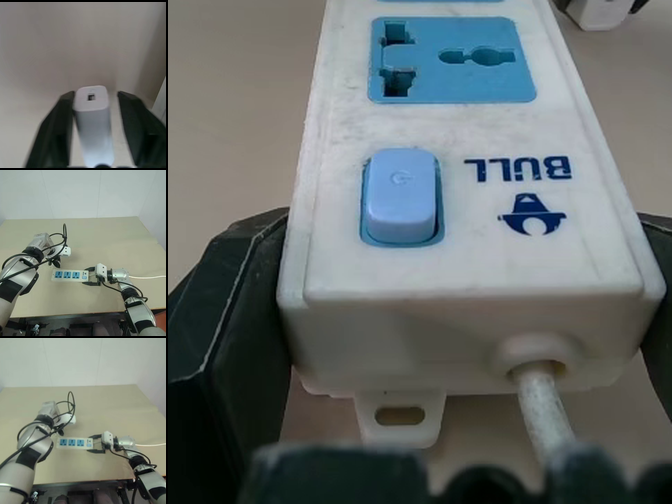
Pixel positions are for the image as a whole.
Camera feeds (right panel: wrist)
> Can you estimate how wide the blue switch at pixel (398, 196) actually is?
1.0cm
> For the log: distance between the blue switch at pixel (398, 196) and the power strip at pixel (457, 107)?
2.8cm
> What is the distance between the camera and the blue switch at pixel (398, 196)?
7.7cm
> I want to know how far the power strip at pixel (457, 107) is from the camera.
9.9cm
